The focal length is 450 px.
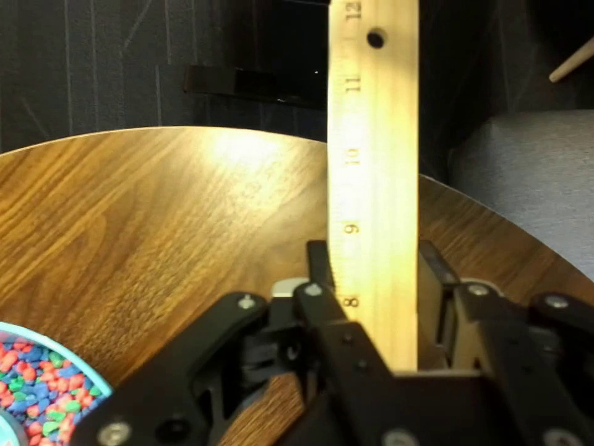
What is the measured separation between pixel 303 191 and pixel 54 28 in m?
1.367

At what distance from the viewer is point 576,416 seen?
0.075 metres

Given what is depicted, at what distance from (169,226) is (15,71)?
1.339 meters

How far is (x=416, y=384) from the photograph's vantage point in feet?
0.307

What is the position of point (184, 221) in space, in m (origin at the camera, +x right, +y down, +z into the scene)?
(-0.071, -0.001, 0.283)

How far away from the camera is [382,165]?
162mm

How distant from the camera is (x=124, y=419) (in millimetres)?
81

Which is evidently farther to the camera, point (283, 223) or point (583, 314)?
point (283, 223)

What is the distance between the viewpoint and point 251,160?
287mm

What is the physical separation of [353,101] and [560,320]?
9.4cm

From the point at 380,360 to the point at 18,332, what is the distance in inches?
7.66

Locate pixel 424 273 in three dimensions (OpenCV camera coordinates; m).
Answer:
(0.042, 0.016, 0.149)

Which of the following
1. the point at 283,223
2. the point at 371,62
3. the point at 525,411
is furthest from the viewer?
the point at 283,223

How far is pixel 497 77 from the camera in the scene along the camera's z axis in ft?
4.505

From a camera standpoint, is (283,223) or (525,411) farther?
(283,223)

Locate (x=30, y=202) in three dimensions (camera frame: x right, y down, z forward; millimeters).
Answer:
(-168, -13, 281)

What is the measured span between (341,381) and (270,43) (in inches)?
53.33

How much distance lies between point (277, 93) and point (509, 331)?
4.164 ft

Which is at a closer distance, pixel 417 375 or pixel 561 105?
pixel 417 375

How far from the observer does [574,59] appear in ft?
4.315

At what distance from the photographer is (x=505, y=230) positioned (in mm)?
288

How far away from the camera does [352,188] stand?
0.162m

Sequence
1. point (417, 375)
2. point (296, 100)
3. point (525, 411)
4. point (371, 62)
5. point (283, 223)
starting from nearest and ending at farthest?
point (525, 411), point (417, 375), point (371, 62), point (283, 223), point (296, 100)
